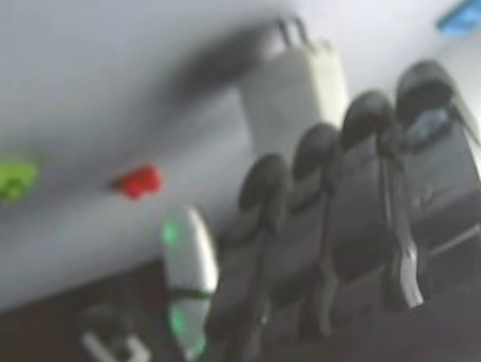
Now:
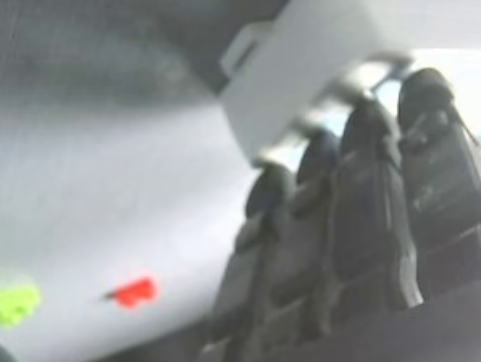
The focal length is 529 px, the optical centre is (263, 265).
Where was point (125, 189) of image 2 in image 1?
[98, 32]
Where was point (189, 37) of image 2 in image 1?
out of view
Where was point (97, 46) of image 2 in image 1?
out of view
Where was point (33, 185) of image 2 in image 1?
out of view
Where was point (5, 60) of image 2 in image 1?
out of view
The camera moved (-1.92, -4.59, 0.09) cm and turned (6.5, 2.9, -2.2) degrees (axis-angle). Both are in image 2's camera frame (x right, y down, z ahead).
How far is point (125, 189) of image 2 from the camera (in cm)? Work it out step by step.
Same point in image 1: (98, 32)
Lens distortion: small
Without the rotation = (98, 32) rotated by (-6.5, -2.9, 2.2) degrees = (84, 91)
Shift in y = 91 - 189 = -98 px
Pixels from centre = 91 - 265 = -174 px
Depth = (focal length · move down - pixels from centre · move ahead) / shift = (529 · (-4.59) - (-174) · 0.09) / (-98) = (-2428.11 - (-15.66)) / (-98) = -2412.45 / (-98) = 24.6 cm
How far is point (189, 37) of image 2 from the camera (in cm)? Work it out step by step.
Same point in image 1: out of view, so can't triangulate
Depth ≈ 16.3 cm
